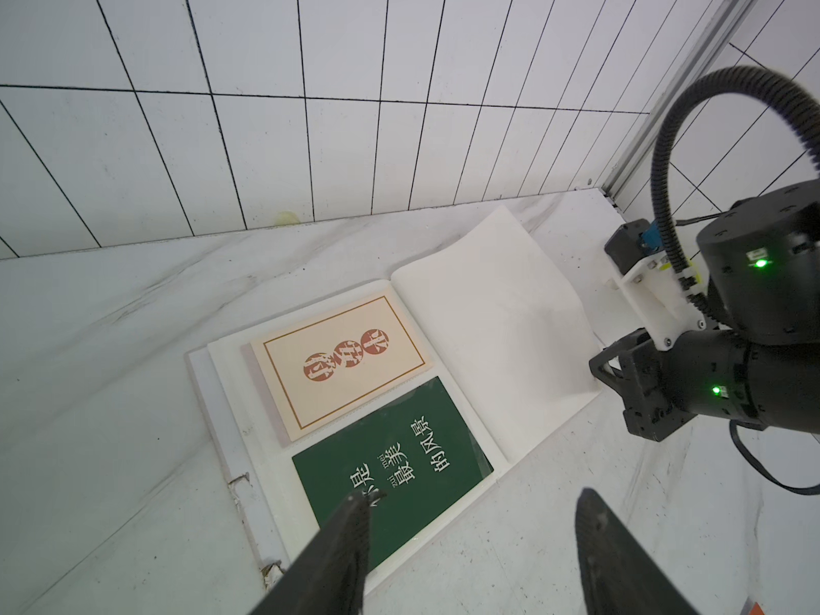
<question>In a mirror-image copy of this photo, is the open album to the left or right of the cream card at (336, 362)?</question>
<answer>left</answer>
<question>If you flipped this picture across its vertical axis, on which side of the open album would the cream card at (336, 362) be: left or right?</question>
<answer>right</answer>
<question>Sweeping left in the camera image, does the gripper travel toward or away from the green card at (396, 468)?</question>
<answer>toward</answer>
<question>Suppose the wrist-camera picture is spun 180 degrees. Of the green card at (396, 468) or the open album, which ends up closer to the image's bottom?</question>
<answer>the open album</answer>
